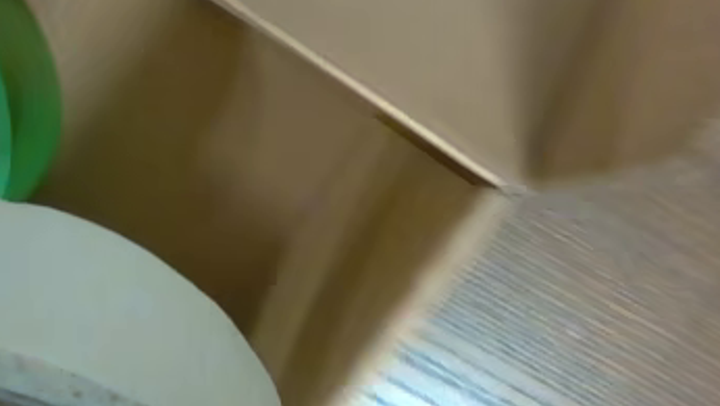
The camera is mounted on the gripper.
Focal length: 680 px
Guess how far the surface at <460, 223> is from the lens. Give it in centimetres.
=> 12.9
Guess how far the surface at <410, 394> is from the lens. Give it in centimetres.
=> 24.9
Guess how far the surface at <163, 153> is from the lens. Give it in centimetres.
=> 20.9
Guess how far the surface at <666, 128> is from the lens. Give it in centimetres.
=> 23.7
Guess how far the surface at <450, 317> is from the lens. Give it in centimetres.
=> 24.3
Guess how far the surface at <577, 194> is from the lens. Give it in centimetres.
=> 23.9
